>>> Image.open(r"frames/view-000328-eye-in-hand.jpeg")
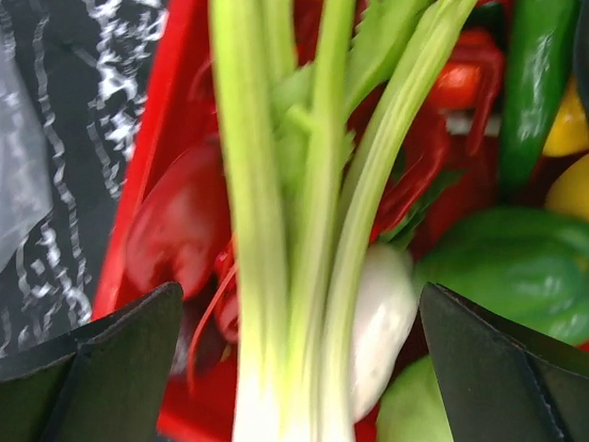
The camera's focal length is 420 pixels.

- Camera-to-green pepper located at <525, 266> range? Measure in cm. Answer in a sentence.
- From the viewpoint of this photo, the green pepper located at <525, 266> is 16.5 cm away.
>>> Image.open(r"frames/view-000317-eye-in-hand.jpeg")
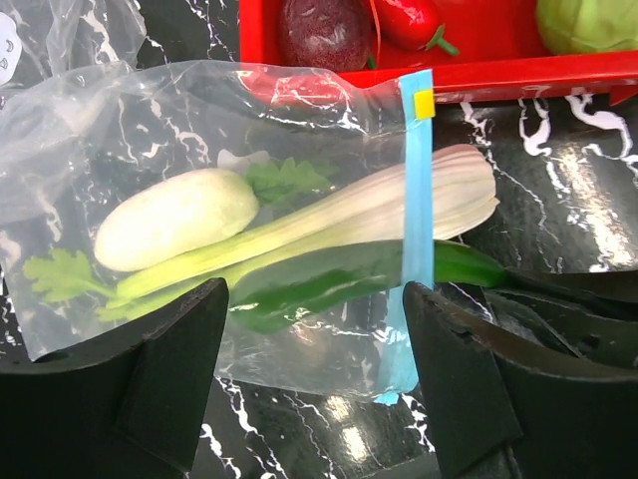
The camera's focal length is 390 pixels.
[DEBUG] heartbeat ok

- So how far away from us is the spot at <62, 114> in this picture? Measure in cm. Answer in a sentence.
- Relative to the camera, the spot at <62, 114> sits at a depth of 29.2 cm.
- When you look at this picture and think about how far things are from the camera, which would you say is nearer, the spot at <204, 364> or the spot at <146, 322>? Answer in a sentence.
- Checking the spot at <204, 364> against the spot at <146, 322>, the one with less depth is the spot at <146, 322>.
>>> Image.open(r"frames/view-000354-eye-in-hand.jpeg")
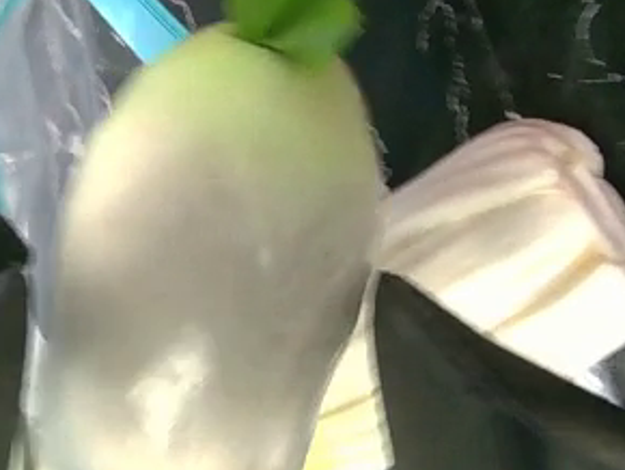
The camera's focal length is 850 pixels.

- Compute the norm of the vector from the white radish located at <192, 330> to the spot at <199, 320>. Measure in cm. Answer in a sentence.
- Measured in 3D, the distance from the white radish located at <192, 330> to the spot at <199, 320> is 0.2 cm.
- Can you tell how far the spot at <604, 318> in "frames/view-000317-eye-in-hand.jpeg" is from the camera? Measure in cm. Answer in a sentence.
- In camera coordinates, the spot at <604, 318> in "frames/view-000317-eye-in-hand.jpeg" has a depth of 13.4 cm.
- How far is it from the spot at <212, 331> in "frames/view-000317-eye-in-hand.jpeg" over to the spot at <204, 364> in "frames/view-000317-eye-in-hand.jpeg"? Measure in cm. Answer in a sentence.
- As the crow flies, the spot at <212, 331> in "frames/view-000317-eye-in-hand.jpeg" to the spot at <204, 364> in "frames/view-000317-eye-in-hand.jpeg" is 1.1 cm.
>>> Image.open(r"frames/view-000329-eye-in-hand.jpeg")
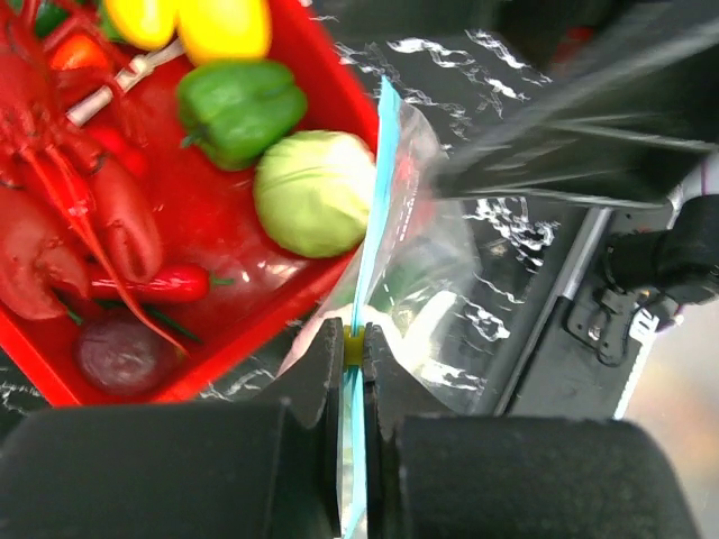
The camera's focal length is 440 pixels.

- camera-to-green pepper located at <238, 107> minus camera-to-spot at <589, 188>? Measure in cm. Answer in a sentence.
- From the viewpoint, the green pepper located at <238, 107> is farther than the spot at <589, 188> by approximately 17.5 cm.
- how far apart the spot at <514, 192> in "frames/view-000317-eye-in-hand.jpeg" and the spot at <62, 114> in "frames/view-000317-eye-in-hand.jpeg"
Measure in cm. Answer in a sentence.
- The spot at <514, 192> in "frames/view-000317-eye-in-hand.jpeg" and the spot at <62, 114> in "frames/view-000317-eye-in-hand.jpeg" are 34.1 cm apart.
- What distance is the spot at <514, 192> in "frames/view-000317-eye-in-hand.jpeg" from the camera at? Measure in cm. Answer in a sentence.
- The spot at <514, 192> in "frames/view-000317-eye-in-hand.jpeg" lies at roughly 27.7 cm from the camera.
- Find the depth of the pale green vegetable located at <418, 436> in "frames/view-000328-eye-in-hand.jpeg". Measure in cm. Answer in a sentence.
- The pale green vegetable located at <418, 436> in "frames/view-000328-eye-in-hand.jpeg" sits 20.6 cm from the camera.
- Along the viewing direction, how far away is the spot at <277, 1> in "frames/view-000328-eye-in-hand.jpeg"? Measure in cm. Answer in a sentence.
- Seen from the camera, the spot at <277, 1> in "frames/view-000328-eye-in-hand.jpeg" lies at a depth of 17.1 cm.
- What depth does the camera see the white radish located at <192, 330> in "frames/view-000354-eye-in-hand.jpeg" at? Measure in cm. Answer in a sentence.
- From the look of it, the white radish located at <192, 330> in "frames/view-000354-eye-in-hand.jpeg" is 13.0 cm from the camera.
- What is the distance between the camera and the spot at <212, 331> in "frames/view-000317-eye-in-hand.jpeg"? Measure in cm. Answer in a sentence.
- Measured from the camera, the spot at <212, 331> in "frames/view-000317-eye-in-hand.jpeg" is 12.9 cm away.
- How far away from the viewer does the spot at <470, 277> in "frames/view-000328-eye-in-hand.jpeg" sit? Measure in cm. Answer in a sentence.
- From the lens, the spot at <470, 277> in "frames/view-000328-eye-in-hand.jpeg" is about 18.4 cm away.
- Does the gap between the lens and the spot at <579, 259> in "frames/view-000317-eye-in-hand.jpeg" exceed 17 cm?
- Yes.
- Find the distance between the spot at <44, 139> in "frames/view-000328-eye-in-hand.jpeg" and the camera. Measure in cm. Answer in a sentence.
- The spot at <44, 139> in "frames/view-000328-eye-in-hand.jpeg" appears at a camera distance of 32.7 cm.
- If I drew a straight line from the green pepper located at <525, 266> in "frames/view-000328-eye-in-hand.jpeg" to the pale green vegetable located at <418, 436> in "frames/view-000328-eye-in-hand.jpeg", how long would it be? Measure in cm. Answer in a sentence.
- The pale green vegetable located at <418, 436> in "frames/view-000328-eye-in-hand.jpeg" lies at a distance from the green pepper located at <525, 266> in "frames/view-000328-eye-in-hand.jpeg" of about 10.5 cm.
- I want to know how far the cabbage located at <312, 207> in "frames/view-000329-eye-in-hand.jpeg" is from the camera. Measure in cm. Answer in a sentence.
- Measured from the camera, the cabbage located at <312, 207> in "frames/view-000329-eye-in-hand.jpeg" is 30.5 cm away.
